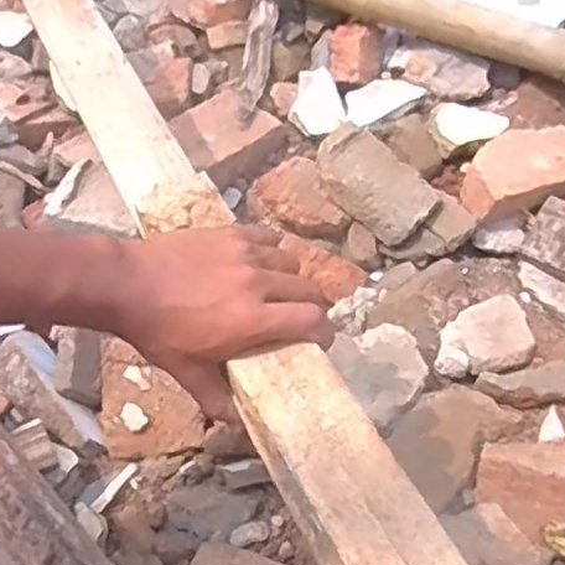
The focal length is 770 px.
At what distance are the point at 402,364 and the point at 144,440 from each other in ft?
0.739

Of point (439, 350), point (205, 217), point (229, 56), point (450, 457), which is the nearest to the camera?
point (205, 217)

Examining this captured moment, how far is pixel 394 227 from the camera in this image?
72.3cm

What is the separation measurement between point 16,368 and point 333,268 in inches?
11.43

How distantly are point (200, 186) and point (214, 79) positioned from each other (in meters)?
0.341

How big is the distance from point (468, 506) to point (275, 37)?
0.532 meters

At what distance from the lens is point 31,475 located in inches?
21.58

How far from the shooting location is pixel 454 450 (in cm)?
61.9

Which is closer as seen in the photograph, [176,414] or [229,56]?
[176,414]

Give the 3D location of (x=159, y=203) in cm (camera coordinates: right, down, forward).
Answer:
(-8.4, -5.3, 52.8)

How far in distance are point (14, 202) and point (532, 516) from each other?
0.543m

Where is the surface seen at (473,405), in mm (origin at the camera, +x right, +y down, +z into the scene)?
(159, 102, 632)

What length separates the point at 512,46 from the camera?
80.5 cm

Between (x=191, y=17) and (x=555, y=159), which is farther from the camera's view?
(x=191, y=17)

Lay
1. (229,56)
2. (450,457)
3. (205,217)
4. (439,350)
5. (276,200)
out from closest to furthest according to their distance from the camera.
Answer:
(205,217) → (450,457) → (439,350) → (276,200) → (229,56)

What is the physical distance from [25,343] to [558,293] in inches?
18.99

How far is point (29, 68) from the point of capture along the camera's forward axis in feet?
2.794

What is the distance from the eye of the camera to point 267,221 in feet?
2.520

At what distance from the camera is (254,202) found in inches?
30.59

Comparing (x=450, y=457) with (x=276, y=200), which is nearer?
(x=450, y=457)

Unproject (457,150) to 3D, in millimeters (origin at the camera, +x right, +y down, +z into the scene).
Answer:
(179, -134, 783)

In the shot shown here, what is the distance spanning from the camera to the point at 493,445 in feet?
2.062

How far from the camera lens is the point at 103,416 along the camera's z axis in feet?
2.139
